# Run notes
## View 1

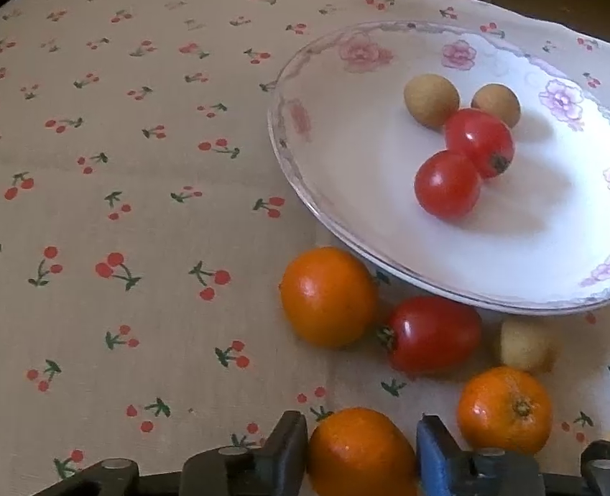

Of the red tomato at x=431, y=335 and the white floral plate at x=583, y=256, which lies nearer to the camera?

The red tomato

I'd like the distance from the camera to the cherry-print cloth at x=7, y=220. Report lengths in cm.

20.5 cm

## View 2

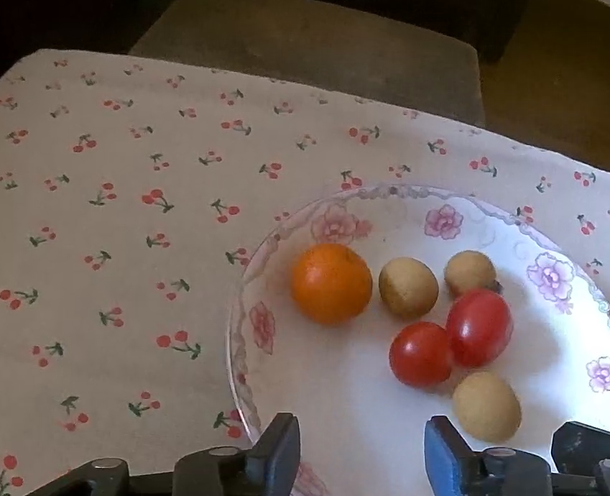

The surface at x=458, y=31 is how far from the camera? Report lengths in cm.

92.7 cm

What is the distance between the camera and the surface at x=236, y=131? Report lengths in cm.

32.4 cm

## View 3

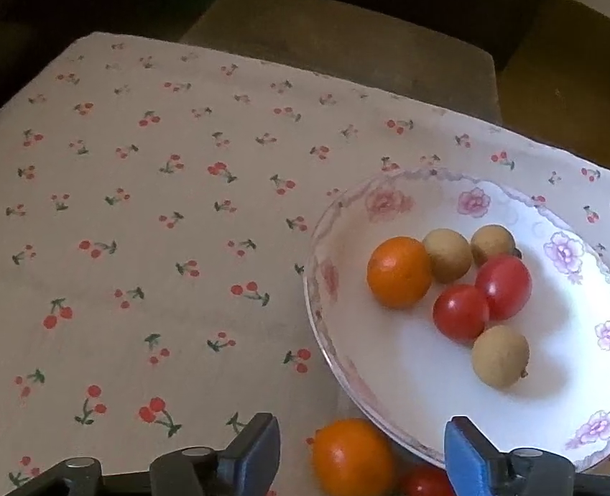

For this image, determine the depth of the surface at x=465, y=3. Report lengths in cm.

91.6 cm

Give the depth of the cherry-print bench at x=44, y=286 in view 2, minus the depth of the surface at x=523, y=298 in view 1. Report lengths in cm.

4.4 cm

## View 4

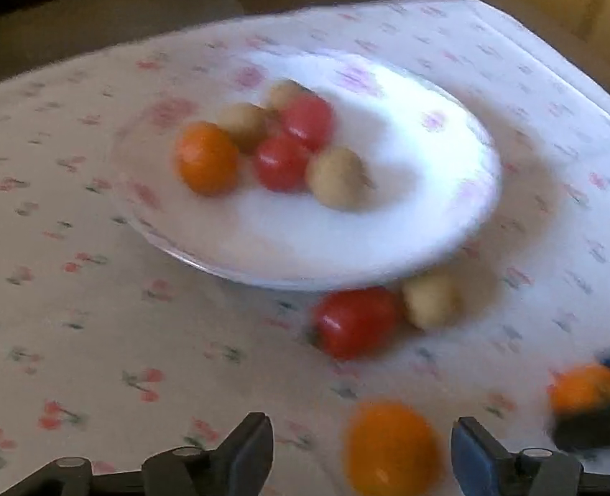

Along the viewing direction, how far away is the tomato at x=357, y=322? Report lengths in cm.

19.4 cm

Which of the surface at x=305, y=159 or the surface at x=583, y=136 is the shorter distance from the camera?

The surface at x=305, y=159

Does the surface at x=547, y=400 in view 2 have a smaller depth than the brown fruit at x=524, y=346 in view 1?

No

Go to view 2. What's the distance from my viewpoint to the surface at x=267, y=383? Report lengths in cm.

19.8 cm

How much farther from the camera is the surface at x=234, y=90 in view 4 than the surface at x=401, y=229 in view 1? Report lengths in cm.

8.5 cm

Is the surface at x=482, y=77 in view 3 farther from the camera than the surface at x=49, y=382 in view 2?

Yes

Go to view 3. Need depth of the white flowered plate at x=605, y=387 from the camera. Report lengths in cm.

23.9 cm

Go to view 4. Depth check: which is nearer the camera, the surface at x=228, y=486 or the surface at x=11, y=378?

The surface at x=228, y=486

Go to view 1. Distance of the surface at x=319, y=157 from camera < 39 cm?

Yes

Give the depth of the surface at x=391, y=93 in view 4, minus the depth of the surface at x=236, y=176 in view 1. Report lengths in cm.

7.1 cm

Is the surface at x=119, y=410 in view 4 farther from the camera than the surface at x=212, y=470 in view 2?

Yes

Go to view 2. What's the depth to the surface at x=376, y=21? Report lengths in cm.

46.0 cm

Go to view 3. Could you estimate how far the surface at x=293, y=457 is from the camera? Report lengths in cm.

21.2 cm

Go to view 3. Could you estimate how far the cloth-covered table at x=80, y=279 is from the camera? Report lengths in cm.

24.4 cm

